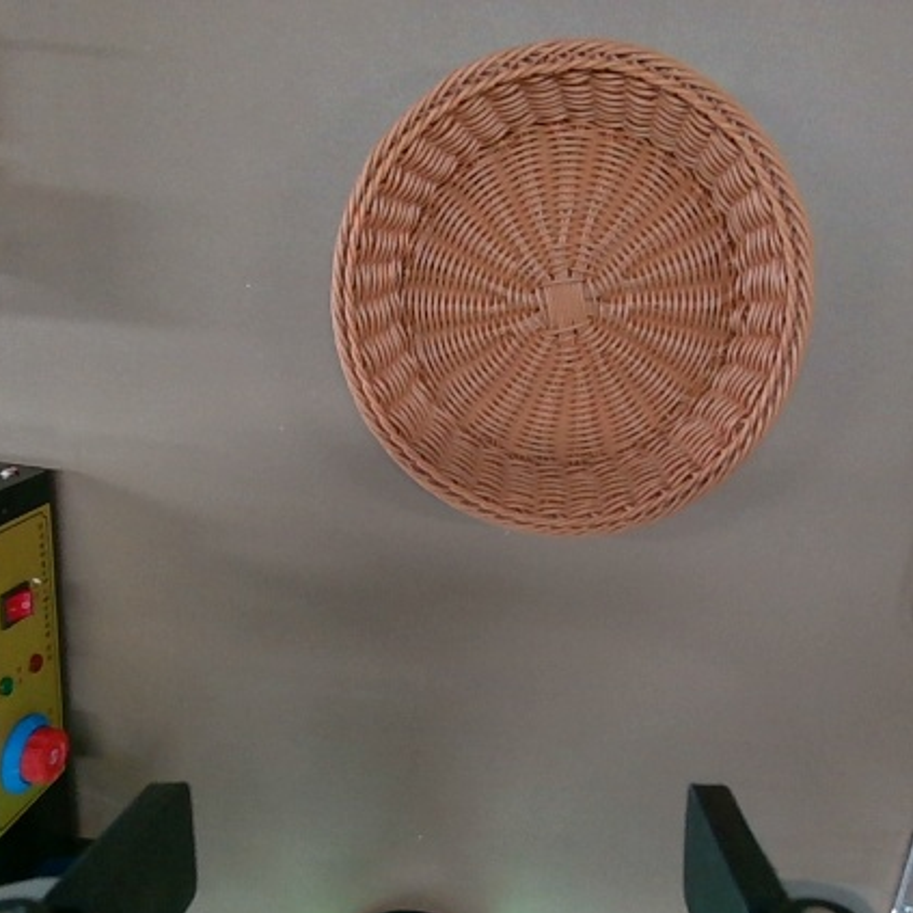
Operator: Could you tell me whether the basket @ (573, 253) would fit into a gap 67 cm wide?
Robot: yes
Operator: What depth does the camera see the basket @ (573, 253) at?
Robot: 54.1 cm
